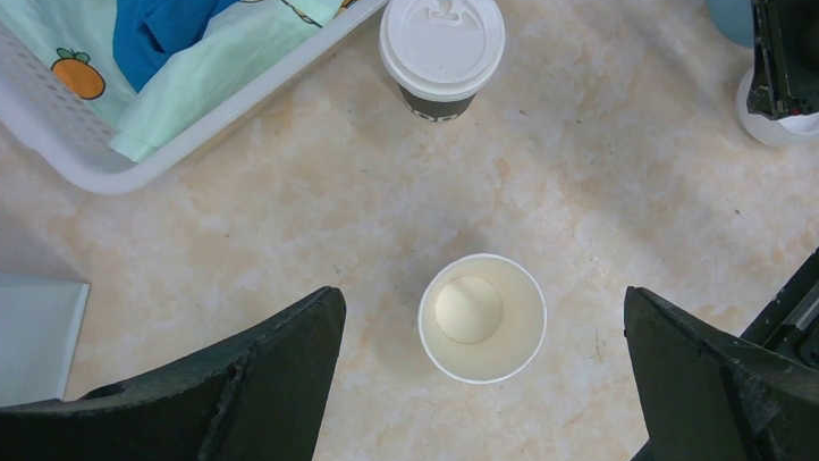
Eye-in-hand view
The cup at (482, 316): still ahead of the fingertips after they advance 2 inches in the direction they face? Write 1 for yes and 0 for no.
1
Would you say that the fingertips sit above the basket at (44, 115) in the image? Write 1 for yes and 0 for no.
0.
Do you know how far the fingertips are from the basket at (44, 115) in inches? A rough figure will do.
14 inches.
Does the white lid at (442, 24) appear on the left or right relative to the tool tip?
Left.
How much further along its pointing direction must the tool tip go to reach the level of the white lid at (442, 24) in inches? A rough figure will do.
10 inches.
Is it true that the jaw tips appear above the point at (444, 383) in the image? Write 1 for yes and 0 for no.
1.
